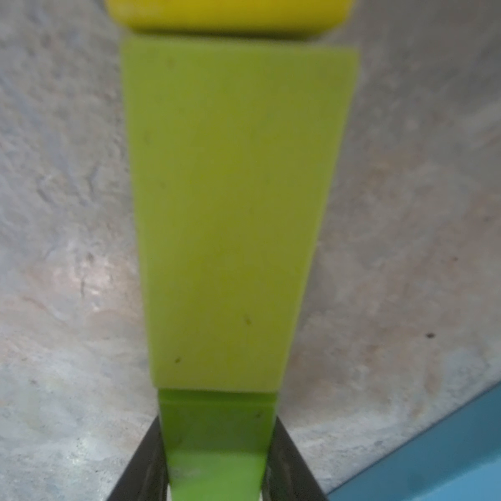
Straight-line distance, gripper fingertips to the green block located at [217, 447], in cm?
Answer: roughly 2.0 cm
